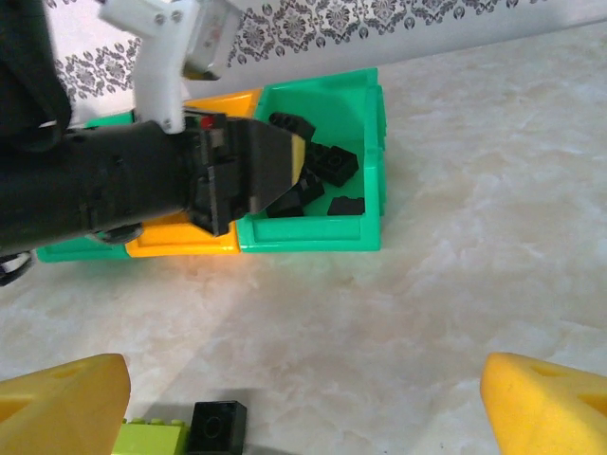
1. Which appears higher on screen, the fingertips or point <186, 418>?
the fingertips
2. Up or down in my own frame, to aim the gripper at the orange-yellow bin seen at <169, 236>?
down
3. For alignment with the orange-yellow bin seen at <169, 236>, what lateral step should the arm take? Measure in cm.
12.4 centimeters left
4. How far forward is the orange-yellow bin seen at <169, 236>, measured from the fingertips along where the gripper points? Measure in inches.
9.5 inches
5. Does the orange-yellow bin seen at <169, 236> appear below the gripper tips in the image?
no
